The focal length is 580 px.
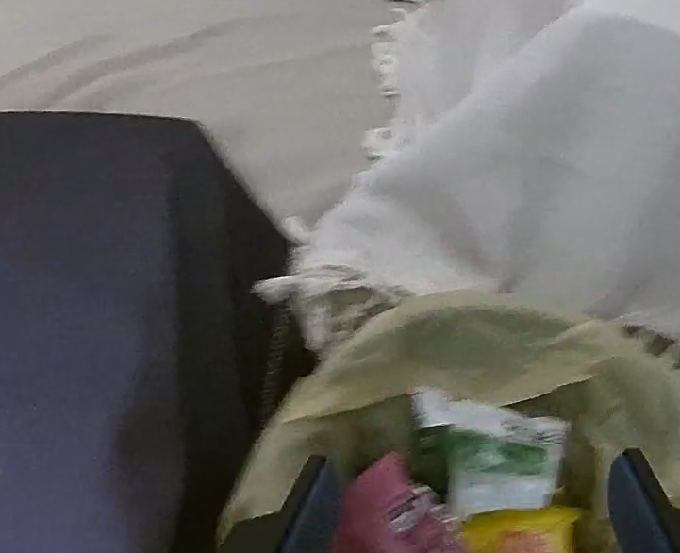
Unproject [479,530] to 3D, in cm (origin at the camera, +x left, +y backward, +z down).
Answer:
(-5.6, -22.2, 10.7)

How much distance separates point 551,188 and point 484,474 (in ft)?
0.513

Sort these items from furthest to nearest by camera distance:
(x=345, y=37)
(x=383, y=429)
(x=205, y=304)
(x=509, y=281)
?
(x=345, y=37) → (x=509, y=281) → (x=205, y=304) → (x=383, y=429)

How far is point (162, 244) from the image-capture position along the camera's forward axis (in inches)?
10.58

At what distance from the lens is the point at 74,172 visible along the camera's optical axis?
11.71 inches

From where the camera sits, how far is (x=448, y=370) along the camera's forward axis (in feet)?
0.883

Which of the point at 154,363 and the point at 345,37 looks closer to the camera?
the point at 154,363

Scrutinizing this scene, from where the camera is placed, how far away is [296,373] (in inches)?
13.70

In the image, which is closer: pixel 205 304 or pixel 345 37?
pixel 205 304

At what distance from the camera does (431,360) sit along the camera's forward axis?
264 millimetres

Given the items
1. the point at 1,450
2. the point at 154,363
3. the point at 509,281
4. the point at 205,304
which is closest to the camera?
the point at 1,450

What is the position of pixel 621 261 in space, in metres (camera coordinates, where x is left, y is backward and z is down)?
(-0.168, -0.320, -0.011)

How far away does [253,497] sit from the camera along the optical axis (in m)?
0.179

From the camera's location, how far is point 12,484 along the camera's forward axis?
165 millimetres

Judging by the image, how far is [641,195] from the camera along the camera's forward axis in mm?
293

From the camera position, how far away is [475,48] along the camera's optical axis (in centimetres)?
40.0

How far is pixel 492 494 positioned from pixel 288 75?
40.1cm

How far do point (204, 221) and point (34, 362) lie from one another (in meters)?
0.131

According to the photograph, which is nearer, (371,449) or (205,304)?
(371,449)

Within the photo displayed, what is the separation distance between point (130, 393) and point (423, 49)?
19.08 inches

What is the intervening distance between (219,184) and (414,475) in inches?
7.90

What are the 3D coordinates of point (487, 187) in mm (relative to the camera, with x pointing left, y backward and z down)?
(-78, -304, -49)

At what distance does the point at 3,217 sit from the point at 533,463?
0.959ft
